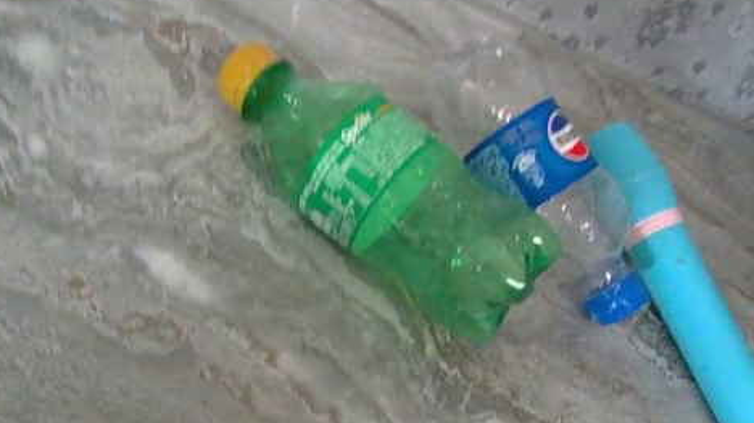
Q: Suppose something hits the green bottle @ [363, 169] on the side opposite the teal tube. Does the green bottle @ [363, 169] move left or right in the image? Format: JSON
A: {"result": "right"}
Q: Sliding the green bottle @ [363, 169] toward the teal tube? Push it left or right, as the camera sees it? Format: JSON
A: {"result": "right"}
